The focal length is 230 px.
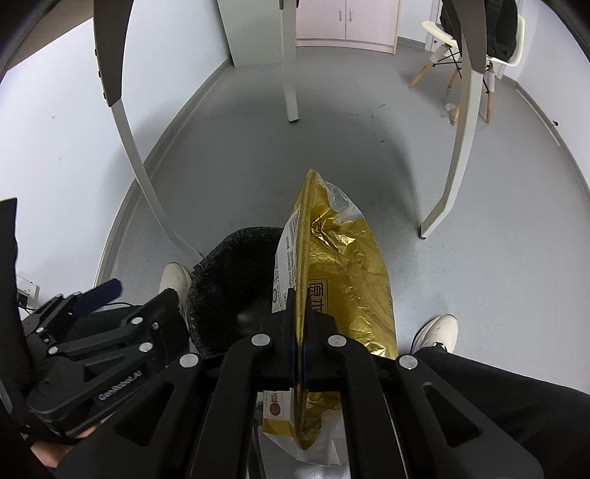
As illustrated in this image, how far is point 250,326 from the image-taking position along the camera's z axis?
48.6 centimetres

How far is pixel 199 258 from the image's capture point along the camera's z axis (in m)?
0.613

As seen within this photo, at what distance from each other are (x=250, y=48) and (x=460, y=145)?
1497 millimetres

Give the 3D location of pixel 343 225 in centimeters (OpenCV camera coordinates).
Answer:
(2.9, -1.0, 15.3)

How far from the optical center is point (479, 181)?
0.682 meters

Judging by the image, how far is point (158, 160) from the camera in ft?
2.755

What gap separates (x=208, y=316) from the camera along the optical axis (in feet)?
1.175

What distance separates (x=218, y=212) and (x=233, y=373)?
0.697 metres

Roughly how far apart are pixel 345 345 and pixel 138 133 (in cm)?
104.4

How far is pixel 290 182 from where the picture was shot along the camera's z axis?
0.723 metres

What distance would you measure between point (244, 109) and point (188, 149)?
33.2 cm

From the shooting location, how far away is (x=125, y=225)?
0.702 m

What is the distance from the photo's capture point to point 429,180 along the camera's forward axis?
27.29 inches

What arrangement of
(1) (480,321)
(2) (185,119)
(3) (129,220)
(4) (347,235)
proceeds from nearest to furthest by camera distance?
(4) (347,235)
(1) (480,321)
(3) (129,220)
(2) (185,119)

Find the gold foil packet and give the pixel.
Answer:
(347, 273)

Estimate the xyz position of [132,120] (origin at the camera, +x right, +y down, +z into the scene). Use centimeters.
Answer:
(-68.2, -48.3, 63.1)

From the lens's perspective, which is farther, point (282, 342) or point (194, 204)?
point (194, 204)

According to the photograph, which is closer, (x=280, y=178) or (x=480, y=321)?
(x=480, y=321)
